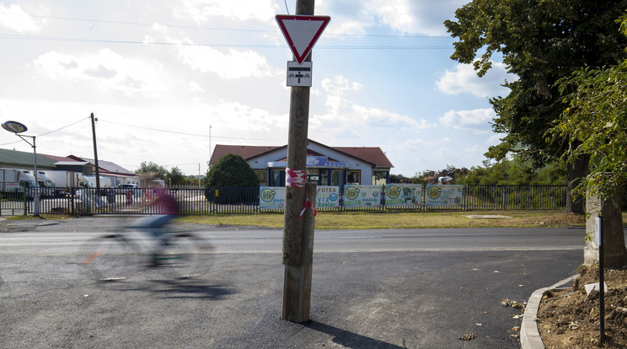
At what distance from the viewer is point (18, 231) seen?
1561 cm

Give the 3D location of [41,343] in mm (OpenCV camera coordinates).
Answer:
(-2733, 1699, 4387)

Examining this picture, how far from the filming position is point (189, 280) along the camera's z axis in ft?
23.6

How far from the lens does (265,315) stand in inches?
211

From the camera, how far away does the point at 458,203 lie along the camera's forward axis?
93.5 ft

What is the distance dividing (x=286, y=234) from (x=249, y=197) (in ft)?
69.0

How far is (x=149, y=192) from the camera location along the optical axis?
8.55 meters

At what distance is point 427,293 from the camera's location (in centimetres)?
646

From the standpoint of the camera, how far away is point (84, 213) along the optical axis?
23.2 meters

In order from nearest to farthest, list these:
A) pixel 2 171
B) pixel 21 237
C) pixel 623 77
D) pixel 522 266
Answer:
pixel 623 77 < pixel 522 266 < pixel 21 237 < pixel 2 171

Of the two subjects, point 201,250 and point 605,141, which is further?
point 201,250

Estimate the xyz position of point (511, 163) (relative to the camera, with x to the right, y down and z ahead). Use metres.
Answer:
(16.53, -0.95, 36.34)

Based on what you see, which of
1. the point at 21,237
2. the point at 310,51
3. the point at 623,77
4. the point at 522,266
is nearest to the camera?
the point at 623,77

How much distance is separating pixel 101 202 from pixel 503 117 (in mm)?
20817

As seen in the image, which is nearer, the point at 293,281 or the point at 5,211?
the point at 293,281

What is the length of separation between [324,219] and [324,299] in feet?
50.5

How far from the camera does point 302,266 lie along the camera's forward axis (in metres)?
5.16

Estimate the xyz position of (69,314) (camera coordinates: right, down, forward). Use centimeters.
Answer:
(-296, 170, 530)

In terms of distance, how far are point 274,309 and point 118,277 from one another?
10.6 feet

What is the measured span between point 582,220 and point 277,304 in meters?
16.7

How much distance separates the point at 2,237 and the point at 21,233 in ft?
4.00

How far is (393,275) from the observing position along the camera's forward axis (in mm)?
7699
